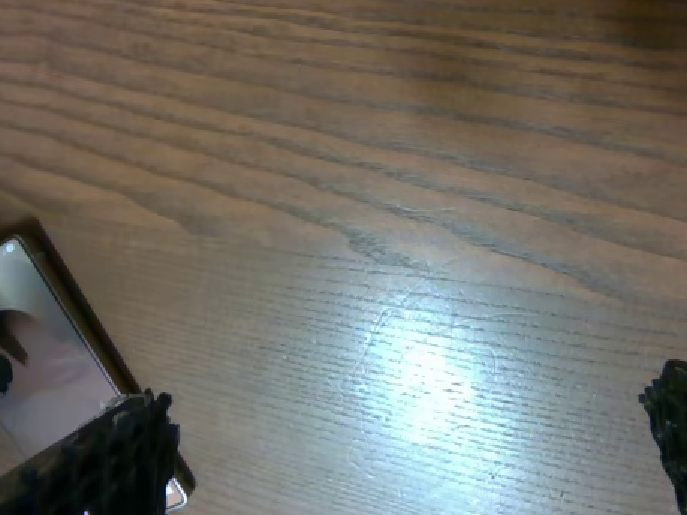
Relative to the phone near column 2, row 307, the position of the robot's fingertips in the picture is lower.
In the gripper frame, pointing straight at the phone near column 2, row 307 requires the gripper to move down.
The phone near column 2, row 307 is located 252mm from the end effector's fingertips.
